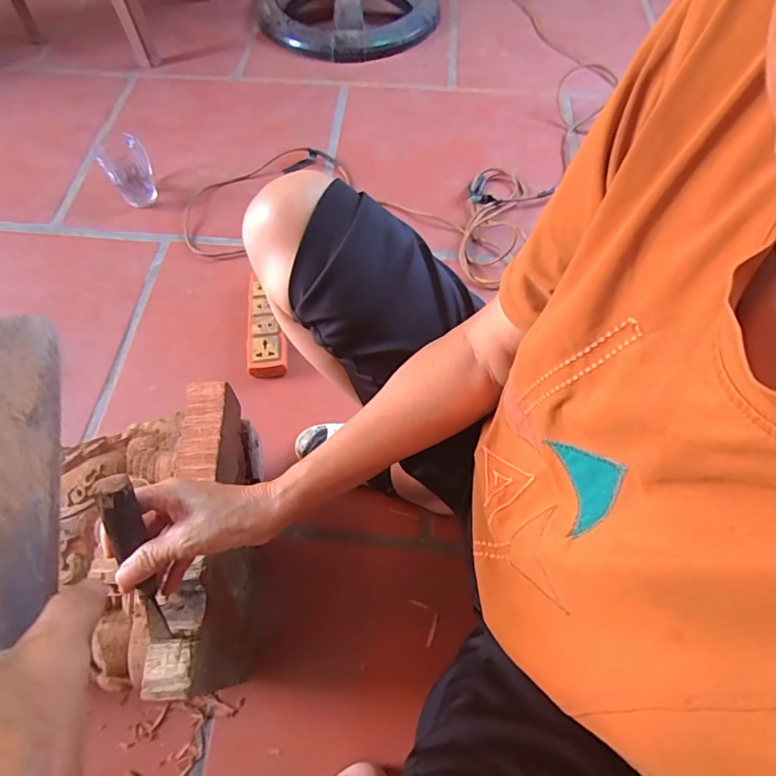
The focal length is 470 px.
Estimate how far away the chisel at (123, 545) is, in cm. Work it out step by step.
Edge pixels: (111, 477), (156, 639)
True span ≈ 13.2 cm
Apparent span = √((156 - 111)² + (639 - 477)²) = 168 px
Depth = focal length · true span / apparent span = 470 · 13.2 / 168 = 36.9 cm
